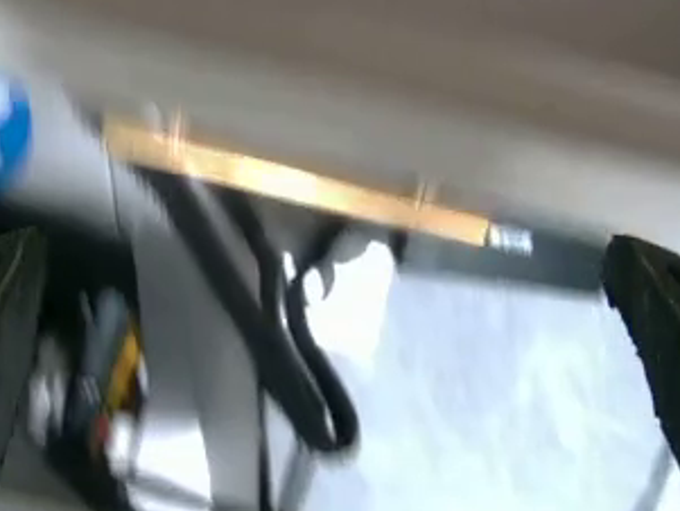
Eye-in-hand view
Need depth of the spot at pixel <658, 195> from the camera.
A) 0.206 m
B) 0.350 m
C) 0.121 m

A

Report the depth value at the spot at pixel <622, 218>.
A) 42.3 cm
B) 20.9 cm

B

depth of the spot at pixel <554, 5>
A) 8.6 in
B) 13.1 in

B

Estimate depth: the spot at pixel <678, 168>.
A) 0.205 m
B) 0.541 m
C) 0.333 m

A

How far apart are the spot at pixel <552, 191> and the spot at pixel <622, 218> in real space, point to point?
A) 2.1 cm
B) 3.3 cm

A

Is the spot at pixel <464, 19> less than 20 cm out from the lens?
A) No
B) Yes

A

